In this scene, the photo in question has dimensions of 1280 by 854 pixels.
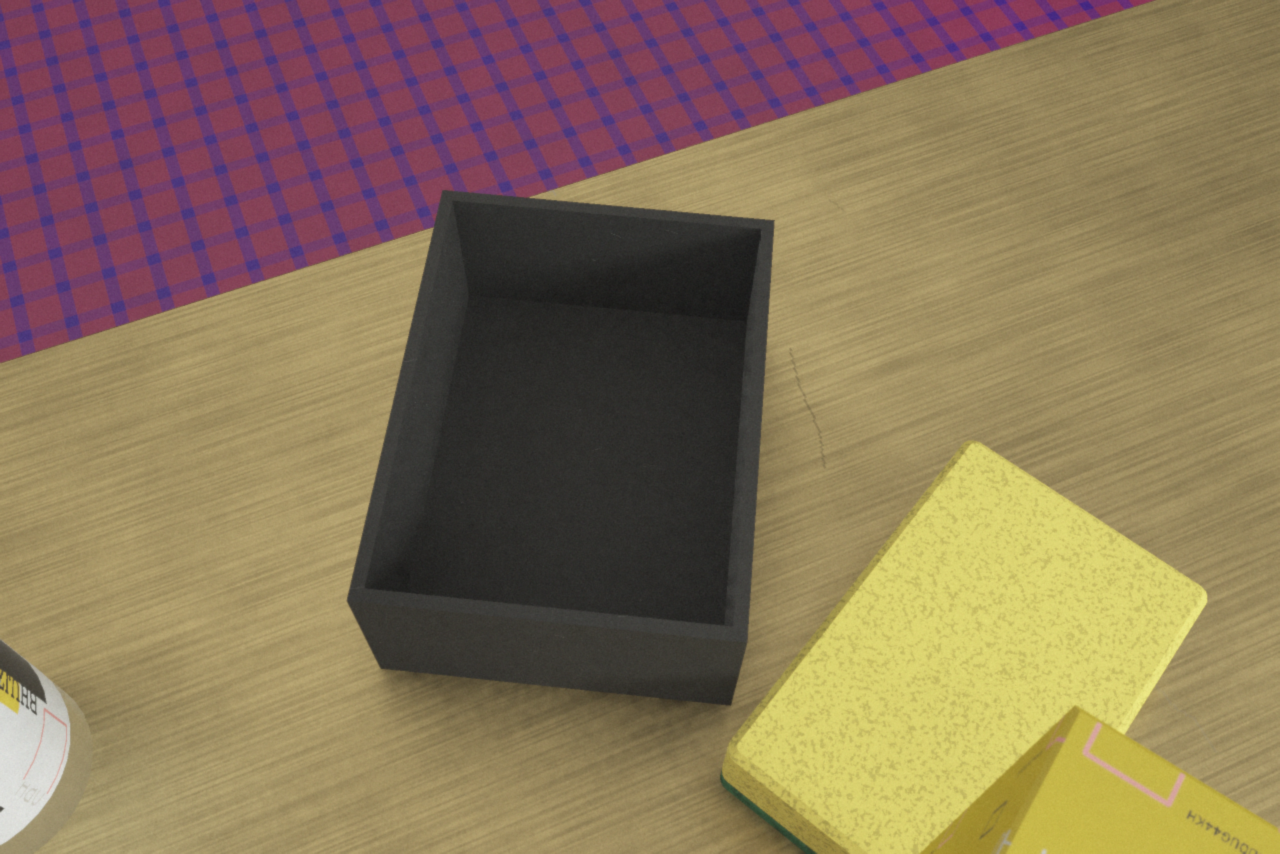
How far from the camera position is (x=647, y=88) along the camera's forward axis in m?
1.690

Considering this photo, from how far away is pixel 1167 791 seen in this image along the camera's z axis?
153mm

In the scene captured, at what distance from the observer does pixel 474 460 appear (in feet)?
1.158

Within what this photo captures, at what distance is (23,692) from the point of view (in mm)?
278

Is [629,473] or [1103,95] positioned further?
[1103,95]

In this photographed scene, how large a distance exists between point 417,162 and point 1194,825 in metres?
1.560

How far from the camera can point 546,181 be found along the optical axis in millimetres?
1608

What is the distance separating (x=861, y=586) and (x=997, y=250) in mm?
142

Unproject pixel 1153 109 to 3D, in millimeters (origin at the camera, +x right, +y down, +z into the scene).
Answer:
(174, -107, 427)

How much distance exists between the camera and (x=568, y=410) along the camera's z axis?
36.1cm

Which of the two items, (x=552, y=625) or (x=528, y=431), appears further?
(x=528, y=431)

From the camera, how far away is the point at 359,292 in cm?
38.4

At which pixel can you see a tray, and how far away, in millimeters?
(573, 451), 355 millimeters

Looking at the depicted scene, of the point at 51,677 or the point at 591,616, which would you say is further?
the point at 51,677

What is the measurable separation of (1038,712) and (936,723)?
0.080ft

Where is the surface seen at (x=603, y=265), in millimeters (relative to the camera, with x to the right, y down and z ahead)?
(-10, -46, 361)

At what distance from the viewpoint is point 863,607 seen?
0.305m

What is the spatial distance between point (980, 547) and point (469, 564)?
133 millimetres
